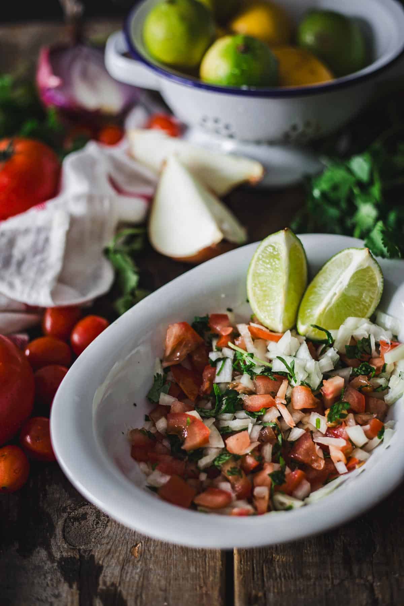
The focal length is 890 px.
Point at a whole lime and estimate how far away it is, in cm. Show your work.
Pixel: (239, 63)
Edges: (202, 60), (277, 65)
Apparent span = √((277 − 202)² + (65 − 60)²) = 75 px
Real span ≈ 4.9 cm
Distance from the camera = focal length × real span ÷ apparent span = 890 × 4.9 ÷ 75 = 58.1 cm
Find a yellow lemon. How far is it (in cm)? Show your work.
Pixel: (300, 67)
Edges: (272, 51), (332, 79)
Apparent span = √((332 − 272)² + (79 − 51)²) = 66 px
Real span ≈ 4.5 cm
Distance from the camera = focal length × real span ÷ apparent span = 890 × 4.5 ÷ 66 = 60.7 cm
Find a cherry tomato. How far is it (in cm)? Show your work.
Pixel: (48, 352)
Edges: (25, 352), (71, 352)
Apparent span = 71 − 25 = 46 px
Real span ≈ 2.7 cm
Distance from the camera = focal length × real span ÷ apparent span = 890 × 2.7 ÷ 46 = 52.2 cm
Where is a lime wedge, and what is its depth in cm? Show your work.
Pixel: (277, 280)
Edges: (272, 330), (282, 230)
Apparent span = √((282 − 272)² + (330 − 230)²) = 100 px
Real span ≈ 5.6 cm
Distance from the camera = focal length × real span ÷ apparent span = 890 × 5.6 ÷ 100 = 49.8 cm
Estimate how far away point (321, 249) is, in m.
0.516
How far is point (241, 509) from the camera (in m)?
0.430
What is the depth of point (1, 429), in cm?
48.3
